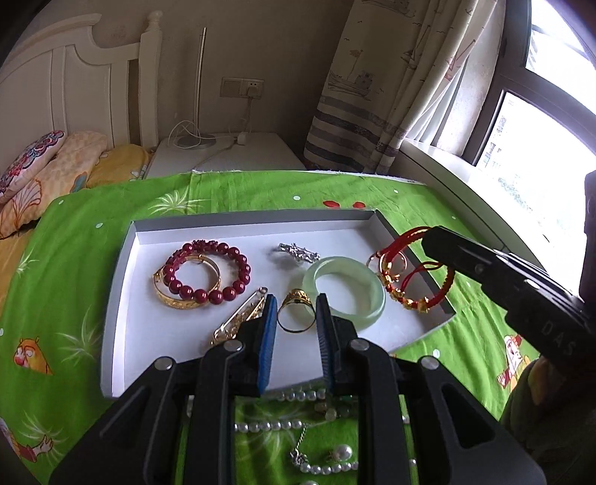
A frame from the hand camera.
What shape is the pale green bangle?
A round ring
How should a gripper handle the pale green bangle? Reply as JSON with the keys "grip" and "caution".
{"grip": "close gently on the band from both sides", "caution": "avoid squeezing hard or dropping it, as it may crack"}
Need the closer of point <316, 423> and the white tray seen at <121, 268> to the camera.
point <316, 423>
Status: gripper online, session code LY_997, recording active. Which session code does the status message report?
LY_997
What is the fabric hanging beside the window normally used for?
Covering the window to block light
